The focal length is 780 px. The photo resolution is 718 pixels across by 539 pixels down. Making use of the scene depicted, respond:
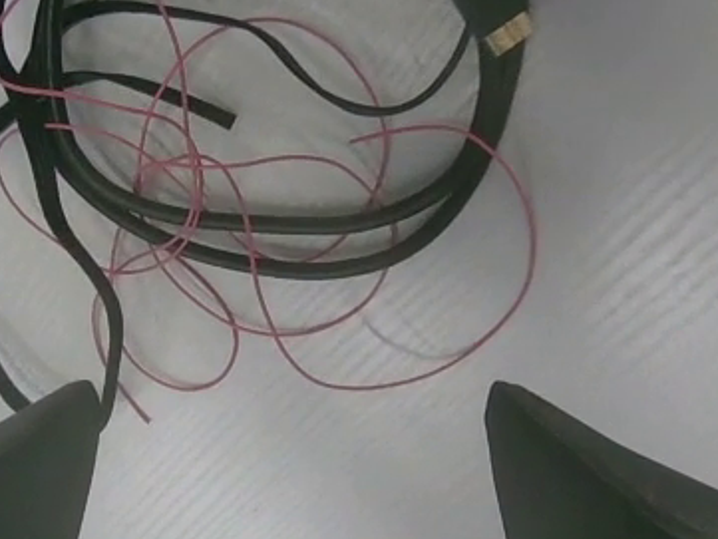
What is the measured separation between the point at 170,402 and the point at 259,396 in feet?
0.114

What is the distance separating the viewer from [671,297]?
0.751ft

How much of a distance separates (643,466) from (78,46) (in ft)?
0.695

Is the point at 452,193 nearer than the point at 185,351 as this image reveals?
Yes

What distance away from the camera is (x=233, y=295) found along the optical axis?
25.6cm

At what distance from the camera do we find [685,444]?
0.238m

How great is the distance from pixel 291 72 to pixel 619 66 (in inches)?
3.58

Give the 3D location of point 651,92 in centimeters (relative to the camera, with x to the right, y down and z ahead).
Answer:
(7.7, -4.7, 21.7)

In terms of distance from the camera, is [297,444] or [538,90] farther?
[297,444]

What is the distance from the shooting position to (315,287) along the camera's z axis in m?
0.250

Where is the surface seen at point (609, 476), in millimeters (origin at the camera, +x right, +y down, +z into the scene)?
(32, 27, 100)

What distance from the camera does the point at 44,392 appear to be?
28.2 cm

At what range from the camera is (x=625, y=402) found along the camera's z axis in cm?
23.9

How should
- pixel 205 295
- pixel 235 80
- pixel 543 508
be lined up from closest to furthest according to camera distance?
pixel 543 508, pixel 235 80, pixel 205 295

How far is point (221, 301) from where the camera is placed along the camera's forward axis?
0.845 feet

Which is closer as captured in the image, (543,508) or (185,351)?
(543,508)

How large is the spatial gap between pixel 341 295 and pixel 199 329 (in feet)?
0.170

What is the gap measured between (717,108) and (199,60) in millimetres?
146

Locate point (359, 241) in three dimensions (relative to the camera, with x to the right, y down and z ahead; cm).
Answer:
(0.0, -0.8, 24.2)

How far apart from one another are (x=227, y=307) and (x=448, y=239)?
7.6cm

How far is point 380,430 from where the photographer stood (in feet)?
0.845

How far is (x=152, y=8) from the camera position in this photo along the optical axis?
0.770 ft

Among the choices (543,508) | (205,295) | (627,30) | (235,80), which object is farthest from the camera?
(205,295)
